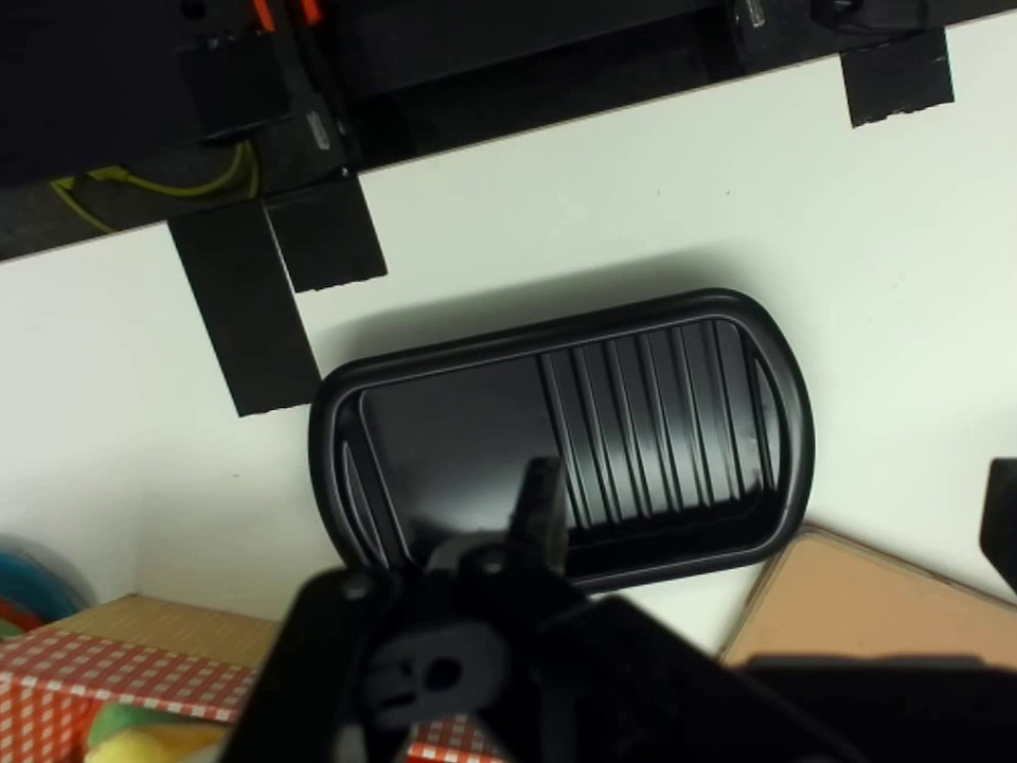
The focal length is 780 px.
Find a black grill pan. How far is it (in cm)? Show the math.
Pixel: (449, 446)
Opposite edges: (319, 509), (812, 410)
Size in the image = √((812 − 319)² + (509 − 410)²) = 503 px
True size ≈ 25.6 cm
Depth = focal length × true size / size in the image = 780 × 25.6 / 503 = 39.7 cm
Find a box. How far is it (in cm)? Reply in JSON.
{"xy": [121, 674], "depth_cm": 36.3}
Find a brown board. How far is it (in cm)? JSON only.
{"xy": [884, 605], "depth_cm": 44.2}
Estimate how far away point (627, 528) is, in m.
0.436
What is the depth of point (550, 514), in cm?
13.2
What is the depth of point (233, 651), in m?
0.411
